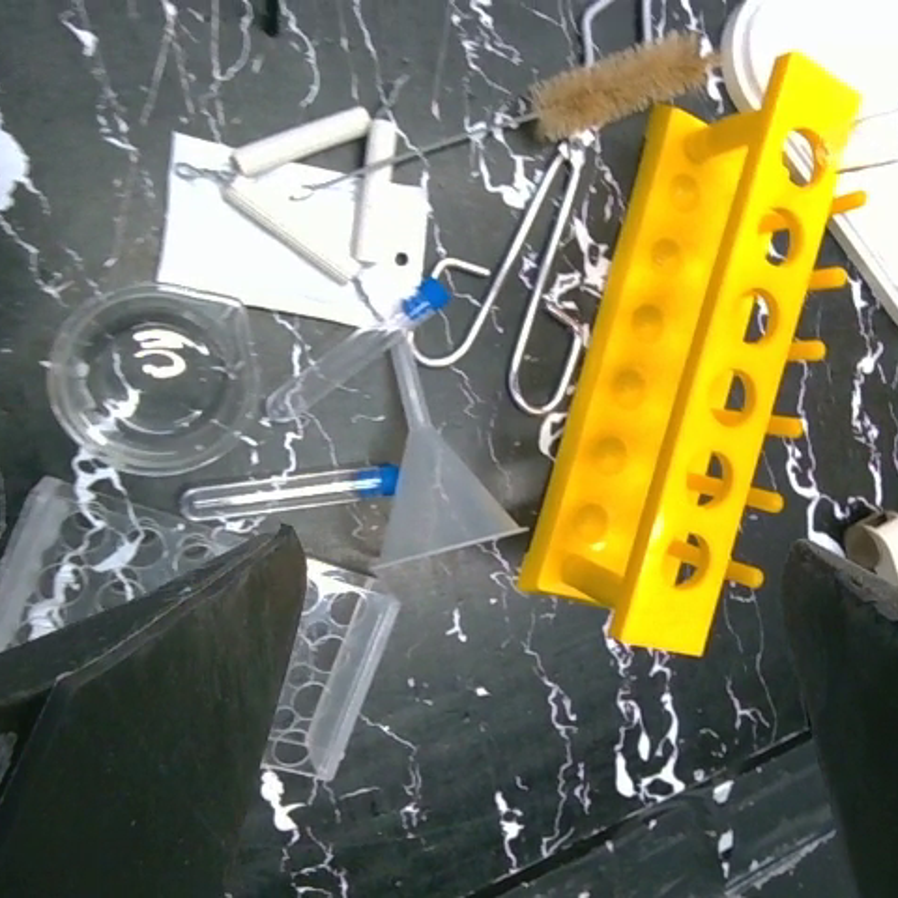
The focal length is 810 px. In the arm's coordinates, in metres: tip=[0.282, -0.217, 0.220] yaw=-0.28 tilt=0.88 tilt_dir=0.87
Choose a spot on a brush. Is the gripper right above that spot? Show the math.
Brush: at (620, 85)
Going straight down, the gripper lands at: (320, 457)
Gap right in the picture ≈ 0.123 m
Gap up in the picture ≈ 0.158 m
Picture right, in the arm's axes = (cos(yaw), sin(yaw)) = (cos(-0.28), sin(-0.28)) = (0.961, -0.276)
Picture up, in the arm's axes = (-sin(yaw), cos(yaw)) = (0.276, 0.961)
Move = gap right × picture right + gap up × picture up = 0.123 × (0.961, -0.276) + 0.158 × (0.276, 0.961) = (0.162, 0.118) m
New position = tip + move = (0.282, -0.217) + (0.162, 0.118) = (0.444, -0.099) m
Length of the move = √(0.162² + 0.118²) = 0.200 m
Lined up (within 0.02 m)? 0.200 ≥ 0.02, so no
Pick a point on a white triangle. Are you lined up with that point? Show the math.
White triangle: at (315, 178)
Going straight down, the gripper lands at: (320, 457)
Gap right in the picture ≈ -0.001 m
Gap up in the picture ≈ 0.110 m
Picture right, in the arm's axes = (cos(yaw), sin(yaw)) = (cos(-0.28), sin(-0.28)) = (0.961, -0.276)
Picture up, in the arm's axes = (-sin(yaw), cos(yaw)) = (0.276, 0.961)
Move = gap right × picture right + gap up × picture up = -0.001 × (0.961, -0.276) + 0.110 × (0.276, 0.961) = (0.029, 0.106) m
New position = tip + move = (0.282, -0.217) + (0.029, 0.106) = (0.311, -0.111) m
Length of the move = √(0.029² + 0.106²) = 0.110 m
Lined up (within 0.02 m)? 0.110 ≥ 0.02, so no
